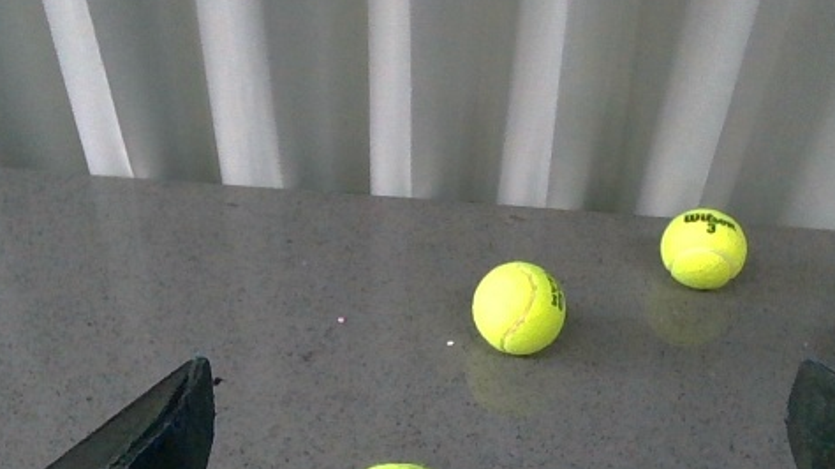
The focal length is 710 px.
Toward which side of the image, left or right, must the yellow-green ball near (703,247) move to be horizontally centred?
left
Does the yellow-green ball near (703,247) measure wider than 0.12 m?
no
